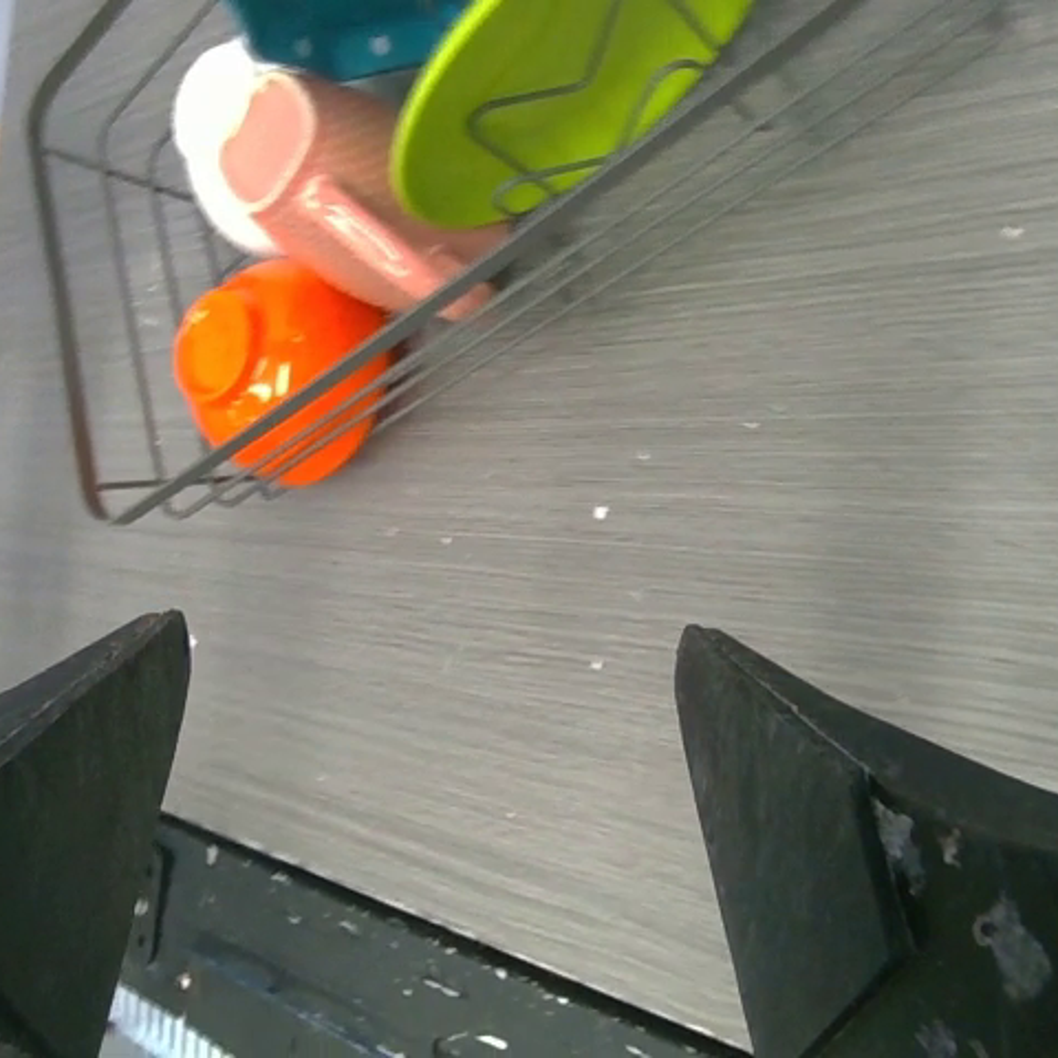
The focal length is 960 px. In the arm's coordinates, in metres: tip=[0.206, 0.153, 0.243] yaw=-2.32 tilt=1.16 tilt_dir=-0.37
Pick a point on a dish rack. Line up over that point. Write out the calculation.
Dish rack: pixel (832, 60)
Where the gripper would land: (866, 655)
Error right in the picture ≈ 0.001 m
Error up in the picture ≈ 0.216 m
Picture right, in the arm's axes = (cos(yaw), sin(yaw)) = (cos(-2.32), sin(-2.32)) = (-0.681, -0.732)
Picture up, in the arm's axes = (-sin(yaw), cos(yaw)) = (0.732, -0.681)
Move = error right · picture right + error up · picture up = 0.001 · (-0.681, -0.732) + 0.216 · (0.732, -0.681) = (0.157, -0.148) m
New position = tip + move = (0.206, 0.153) + (0.157, -0.148) = (0.363, 0.005) m
Length of the move = √(0.157² + (-0.148)²) = 0.216 m
Lined up to begin with (within 0.02 m)? 0.216 ≥ 0.02, so no
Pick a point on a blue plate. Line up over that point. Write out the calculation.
Blue plate: pixel (351, 45)
Where the gripper would land: (866, 655)
Error right in the picture ≈ -0.165 m
Error up in the picture ≈ 0.249 m
Picture right, in the arm's axes = (cos(yaw), sin(yaw)) = (cos(-2.32), sin(-2.32)) = (-0.681, -0.732)
Picture up, in the arm's axes = (-sin(yaw), cos(yaw)) = (0.732, -0.681)
Move = error right · picture right + error up · picture up = -0.165 · (-0.681, -0.732) + 0.249 · (0.732, -0.681) = (0.295, -0.049) m
New position = tip + move = (0.206, 0.153) + (0.295, -0.049) = (0.501, 0.104) m
Length of the move = √(0.295² + (-0.049)²) = 0.299 m
Lined up to begin with (within 0.02 m)? 0.299 ≥ 0.02, so no
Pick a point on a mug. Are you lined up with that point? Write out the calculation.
Mug: pixel (305, 153)
Where the gripper would land: (866, 655)
Error right in the picture ≈ -0.142 m
Error up in the picture ≈ 0.174 m
Picture right, in the arm's axes = (cos(yaw), sin(yaw)) = (cos(-2.32), sin(-2.32)) = (-0.681, -0.732)
Picture up, in the arm's axes = (-sin(yaw), cos(yaw)) = (0.732, -0.681)
Move = error right · picture right + error up · picture up = -0.142 · (-0.681, -0.732) + 0.174 · (0.732, -0.681) = (0.224, -0.015) m
New position = tip + move = (0.206, 0.153) + (0.224, -0.015) = (0.430, 0.138) m
Length of the move = √(0.224² + (-0.015)²) = 0.225 m
Lined up (within 0.02 m)? 0.225 ≥ 0.02, so no
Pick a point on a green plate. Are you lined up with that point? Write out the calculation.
Green plate: pixel (519, 45)
Where the gripper would land: (866, 655)
Error right in the picture ≈ -0.058 m
Error up in the picture ≈ 0.185 m
Picture right, in the arm's axes = (cos(yaw), sin(yaw)) = (cos(-2.32), sin(-2.32)) = (-0.681, -0.732)
Picture up, in the arm's axes = (-sin(yaw), cos(yaw)) = (0.732, -0.681)
Move = error right · picture right + error up · picture up = -0.058 · (-0.681, -0.732) + 0.185 · (0.732, -0.681) = (0.175, -0.084) m
New position = tip + move = (0.206, 0.153) + (0.175, -0.084) = (0.381, 0.069) m
Length of the move = √(0.175² + (-0.084)²) = 0.194 m
Lined up (within 0.02 m)? 0.194 ≥ 0.02, so no
